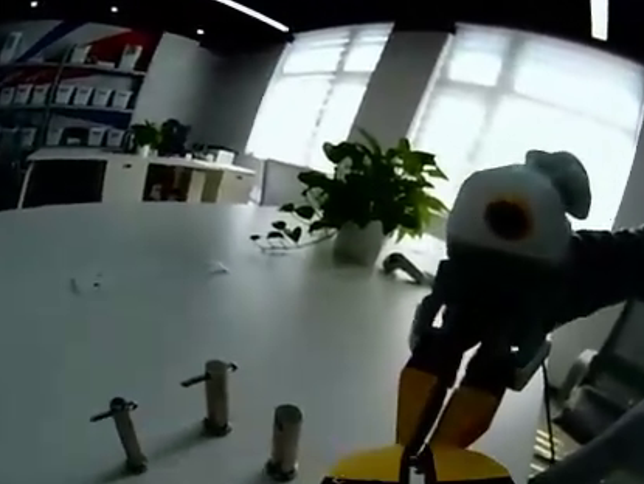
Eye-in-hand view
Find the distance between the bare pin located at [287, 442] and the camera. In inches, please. 8.0
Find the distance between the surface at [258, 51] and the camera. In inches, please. 180.6
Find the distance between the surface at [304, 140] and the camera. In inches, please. 146.4
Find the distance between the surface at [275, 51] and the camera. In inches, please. 169.5
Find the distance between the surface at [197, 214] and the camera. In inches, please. 38.9
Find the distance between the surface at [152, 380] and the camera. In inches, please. 11.1
